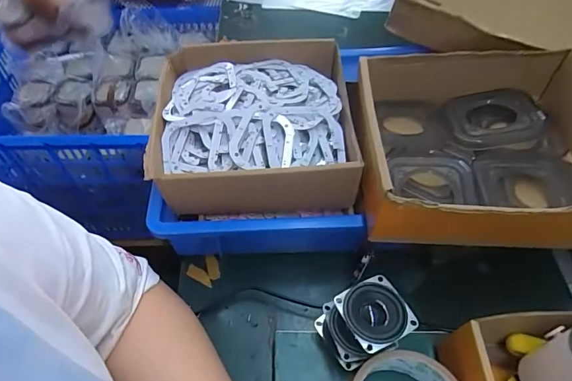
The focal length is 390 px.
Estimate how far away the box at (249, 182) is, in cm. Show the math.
Edge pixels: (143, 158), (362, 158)
Actual size ≈ 24.9 cm
Size in pixels = 362 − 143 = 219 px
Depth = focal length × actual size / size in pixels = 390 × 24.9 / 219 = 44.3 cm
